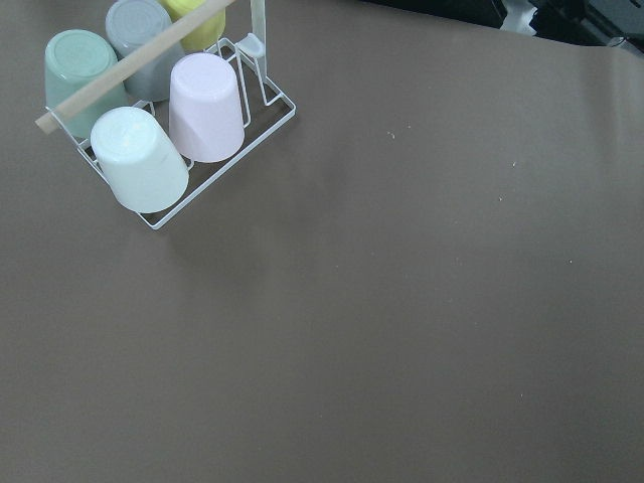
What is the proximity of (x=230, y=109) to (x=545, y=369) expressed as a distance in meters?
0.462

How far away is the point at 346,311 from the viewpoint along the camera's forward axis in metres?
0.545

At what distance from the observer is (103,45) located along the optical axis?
1.375 feet

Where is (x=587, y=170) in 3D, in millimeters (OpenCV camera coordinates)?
(355, -99, 627)

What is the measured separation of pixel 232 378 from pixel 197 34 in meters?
0.369

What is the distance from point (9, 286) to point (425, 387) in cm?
47.4

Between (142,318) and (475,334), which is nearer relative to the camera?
(142,318)

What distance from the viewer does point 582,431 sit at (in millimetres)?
544

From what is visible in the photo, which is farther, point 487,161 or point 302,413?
point 487,161

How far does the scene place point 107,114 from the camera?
39.8 centimetres

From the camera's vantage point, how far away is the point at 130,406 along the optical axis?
0.495 meters

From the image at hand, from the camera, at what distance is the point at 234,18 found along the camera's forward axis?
62.0 cm

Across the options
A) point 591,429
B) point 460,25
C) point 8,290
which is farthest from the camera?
point 460,25

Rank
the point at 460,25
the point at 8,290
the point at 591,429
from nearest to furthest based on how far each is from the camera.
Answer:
the point at 8,290, the point at 591,429, the point at 460,25

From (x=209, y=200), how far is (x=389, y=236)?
22.2cm

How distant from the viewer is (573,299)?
1.908ft

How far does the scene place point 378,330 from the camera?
54.5cm

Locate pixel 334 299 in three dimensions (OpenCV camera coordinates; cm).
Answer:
(1.4, 6.4, 54.7)

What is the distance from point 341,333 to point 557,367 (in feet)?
0.866

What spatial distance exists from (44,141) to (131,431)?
348 millimetres

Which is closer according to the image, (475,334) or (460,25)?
(475,334)

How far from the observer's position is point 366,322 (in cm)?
54.5

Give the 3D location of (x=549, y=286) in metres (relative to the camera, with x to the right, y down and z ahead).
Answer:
(0.283, 0.052, 0.582)
